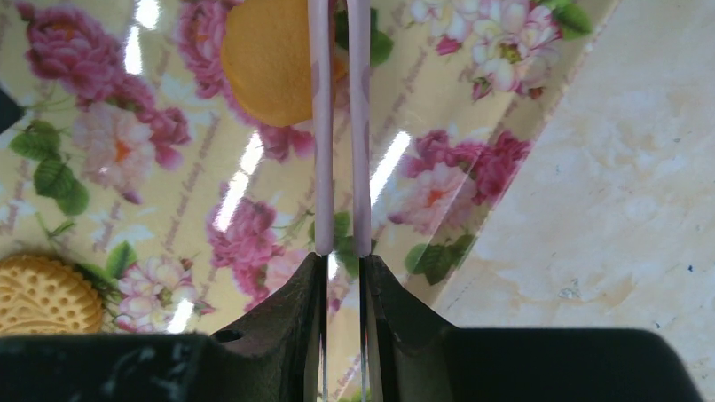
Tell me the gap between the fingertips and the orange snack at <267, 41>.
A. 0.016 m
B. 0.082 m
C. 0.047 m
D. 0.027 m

B. 0.082 m

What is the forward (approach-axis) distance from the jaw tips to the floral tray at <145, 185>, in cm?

2.2 cm

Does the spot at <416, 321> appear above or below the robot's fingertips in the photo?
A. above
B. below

B. below

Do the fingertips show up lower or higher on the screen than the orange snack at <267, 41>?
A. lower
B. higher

A. lower

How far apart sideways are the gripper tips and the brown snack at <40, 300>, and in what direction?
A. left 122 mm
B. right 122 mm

A. left 122 mm

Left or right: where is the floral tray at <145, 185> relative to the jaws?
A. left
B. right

A. left

